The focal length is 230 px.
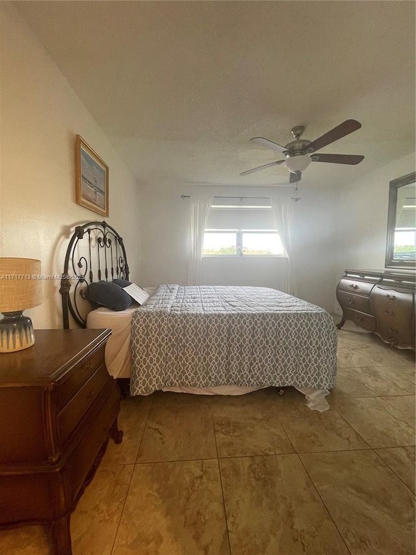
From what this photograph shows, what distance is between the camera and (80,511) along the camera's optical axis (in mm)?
1077

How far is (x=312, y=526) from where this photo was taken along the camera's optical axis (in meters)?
1.02

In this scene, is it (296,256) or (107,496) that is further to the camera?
(296,256)

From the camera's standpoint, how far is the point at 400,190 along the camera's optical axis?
3.10 meters

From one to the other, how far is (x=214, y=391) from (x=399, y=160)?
3.82m

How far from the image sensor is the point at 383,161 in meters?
3.23

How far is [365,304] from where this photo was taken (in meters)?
2.98

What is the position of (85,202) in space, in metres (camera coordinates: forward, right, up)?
(2.02, -1.09, 0.67)

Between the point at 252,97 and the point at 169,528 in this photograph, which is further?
the point at 252,97

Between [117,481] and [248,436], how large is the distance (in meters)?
0.82

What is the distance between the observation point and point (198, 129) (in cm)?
240

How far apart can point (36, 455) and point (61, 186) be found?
5.38 ft

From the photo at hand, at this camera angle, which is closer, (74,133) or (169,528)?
(169,528)

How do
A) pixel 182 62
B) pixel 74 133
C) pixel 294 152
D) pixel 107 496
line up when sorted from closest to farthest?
pixel 107 496, pixel 182 62, pixel 74 133, pixel 294 152

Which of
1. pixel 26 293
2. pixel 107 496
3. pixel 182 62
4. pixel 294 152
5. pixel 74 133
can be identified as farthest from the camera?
pixel 294 152

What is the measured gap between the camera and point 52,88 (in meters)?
1.56

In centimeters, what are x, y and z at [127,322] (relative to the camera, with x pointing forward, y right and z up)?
(183, -65, -36)

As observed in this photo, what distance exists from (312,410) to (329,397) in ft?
0.88

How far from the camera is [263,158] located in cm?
308

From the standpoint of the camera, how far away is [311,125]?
2285 millimetres

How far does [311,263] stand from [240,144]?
277cm

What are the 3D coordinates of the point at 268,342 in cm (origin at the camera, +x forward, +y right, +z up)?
(188, 49, -53)

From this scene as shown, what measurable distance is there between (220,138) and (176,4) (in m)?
1.40
